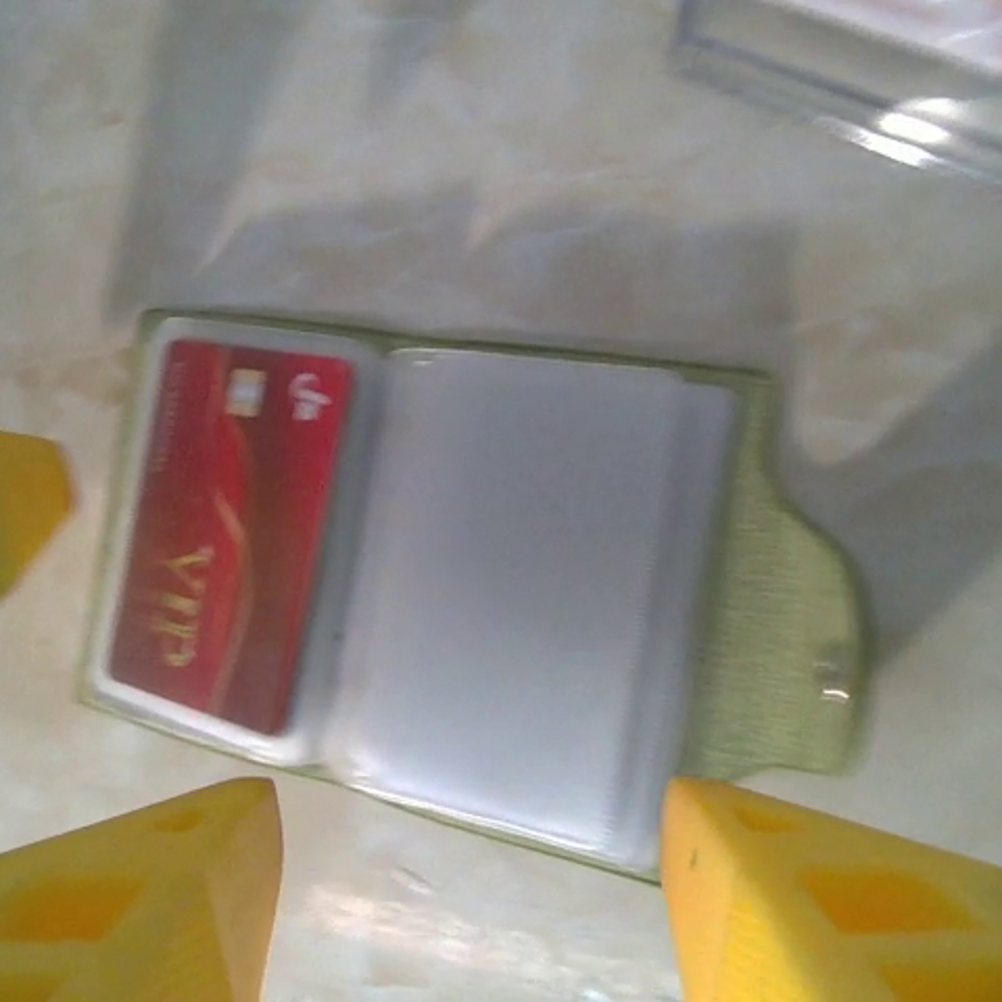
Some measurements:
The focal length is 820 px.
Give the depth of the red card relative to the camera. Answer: Roughly 19.1 cm.
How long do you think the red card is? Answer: It measures roughly 8.6 cm.
